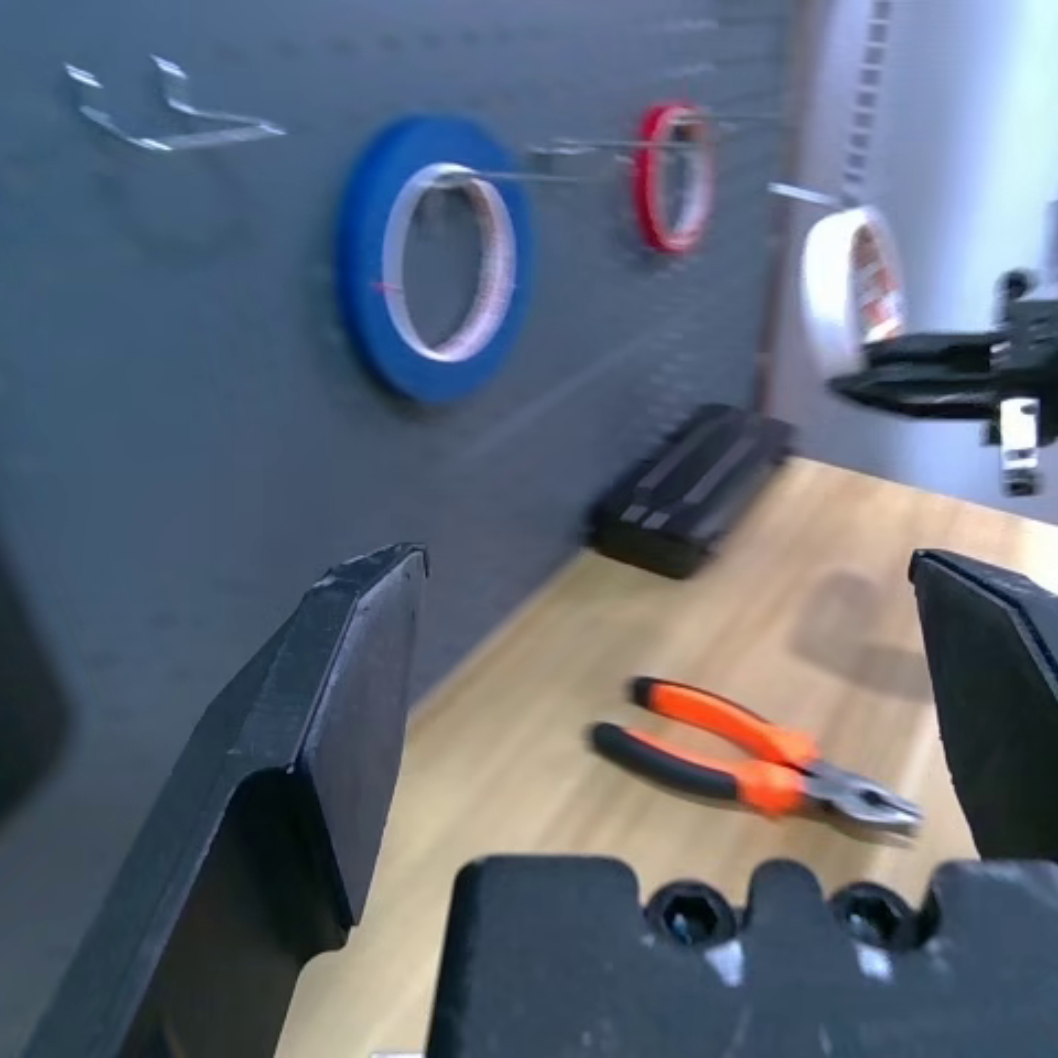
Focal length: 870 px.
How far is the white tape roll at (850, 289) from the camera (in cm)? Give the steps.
Physical size ≈ 6.0 cm
Endpoints: (835, 212), (861, 342)
Apparent size = √((861 - 835)² + (342 - 212)²) = 133 px
Depth = focal length · physical size / apparent size = 870 · 6.0 / 133 = 39.2 cm
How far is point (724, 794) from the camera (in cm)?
39.8
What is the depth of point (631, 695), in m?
0.456
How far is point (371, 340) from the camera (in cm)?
33.5
